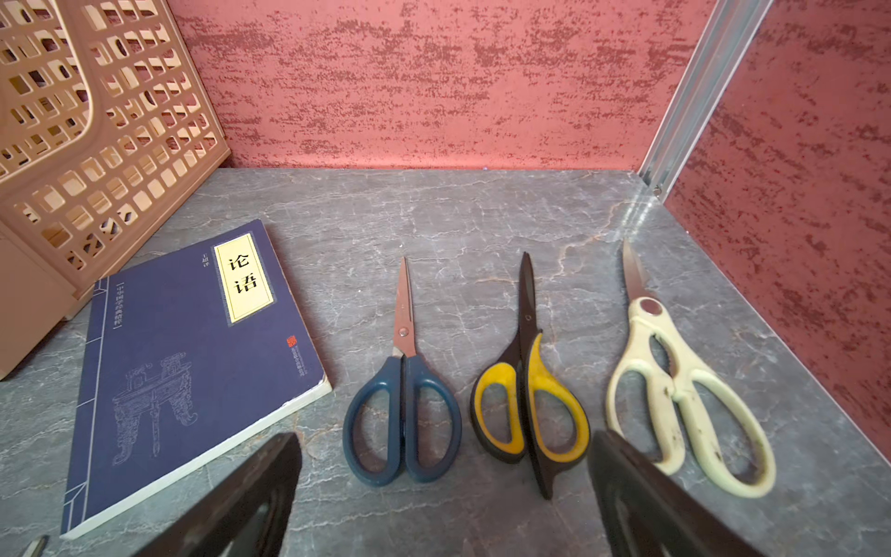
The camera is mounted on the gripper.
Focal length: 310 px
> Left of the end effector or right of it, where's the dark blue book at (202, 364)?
left
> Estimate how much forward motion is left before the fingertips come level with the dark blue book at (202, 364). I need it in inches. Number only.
3.7
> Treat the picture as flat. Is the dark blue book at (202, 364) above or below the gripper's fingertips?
above
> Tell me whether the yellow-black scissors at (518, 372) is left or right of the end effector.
right
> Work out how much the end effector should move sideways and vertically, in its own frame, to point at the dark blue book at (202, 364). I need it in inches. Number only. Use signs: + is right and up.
-6.2, -2.1
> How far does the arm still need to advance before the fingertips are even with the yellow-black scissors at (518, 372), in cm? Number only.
9.7
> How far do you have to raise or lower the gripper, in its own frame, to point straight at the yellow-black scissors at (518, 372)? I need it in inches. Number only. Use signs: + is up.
-2.3
